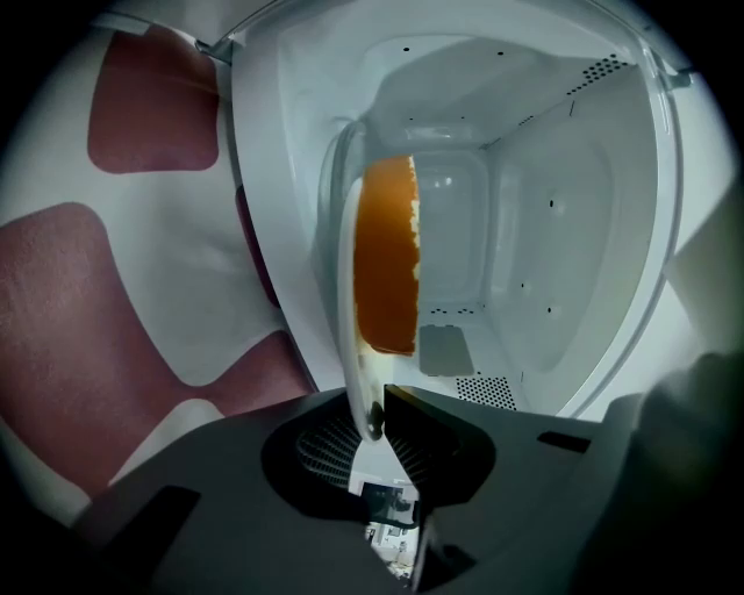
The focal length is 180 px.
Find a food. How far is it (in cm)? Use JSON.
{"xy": [386, 242], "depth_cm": 6.2}
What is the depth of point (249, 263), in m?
0.079
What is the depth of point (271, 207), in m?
0.063
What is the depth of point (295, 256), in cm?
7.0
